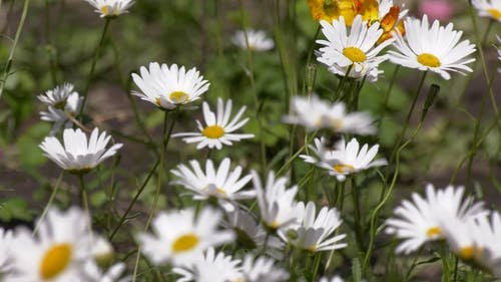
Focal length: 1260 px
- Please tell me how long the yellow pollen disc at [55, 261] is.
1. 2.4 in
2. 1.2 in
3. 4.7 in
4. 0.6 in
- 4. 0.6 in
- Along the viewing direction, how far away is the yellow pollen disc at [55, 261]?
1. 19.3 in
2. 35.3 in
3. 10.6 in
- 1. 19.3 in
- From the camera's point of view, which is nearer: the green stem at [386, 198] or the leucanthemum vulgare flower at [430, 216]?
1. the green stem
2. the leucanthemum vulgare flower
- 2. the leucanthemum vulgare flower
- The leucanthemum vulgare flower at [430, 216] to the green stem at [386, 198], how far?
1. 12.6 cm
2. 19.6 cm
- 1. 12.6 cm
